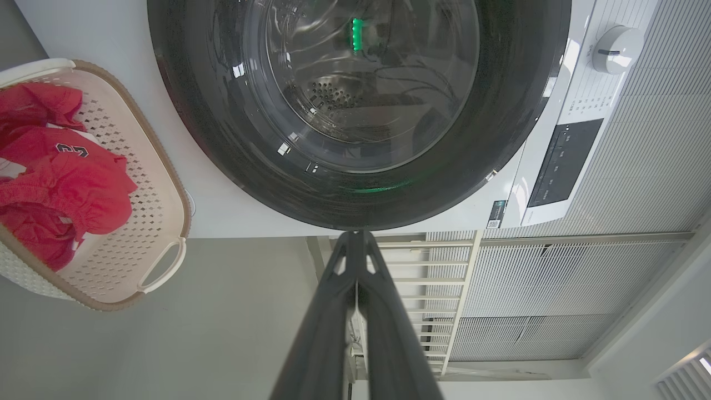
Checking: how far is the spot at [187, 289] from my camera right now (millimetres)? 701 mm
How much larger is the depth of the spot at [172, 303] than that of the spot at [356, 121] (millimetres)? 180 mm
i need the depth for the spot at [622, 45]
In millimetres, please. 458 mm
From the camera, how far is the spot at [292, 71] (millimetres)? 411 mm
